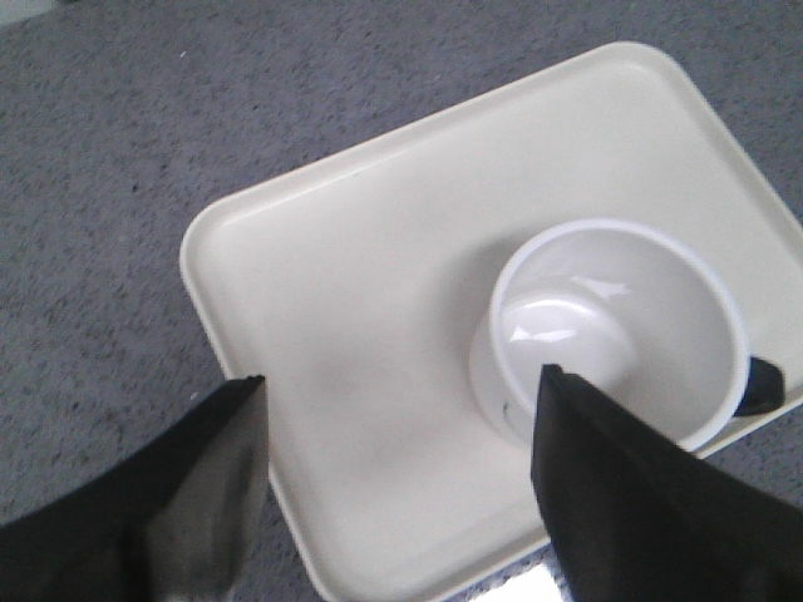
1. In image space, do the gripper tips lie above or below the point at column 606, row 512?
Above.
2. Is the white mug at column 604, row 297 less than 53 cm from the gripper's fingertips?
Yes.
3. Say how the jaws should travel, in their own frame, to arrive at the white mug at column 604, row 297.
10.3 cm to the right; 4.6 cm down; 18.5 cm forward.
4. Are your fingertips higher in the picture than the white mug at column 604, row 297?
No.
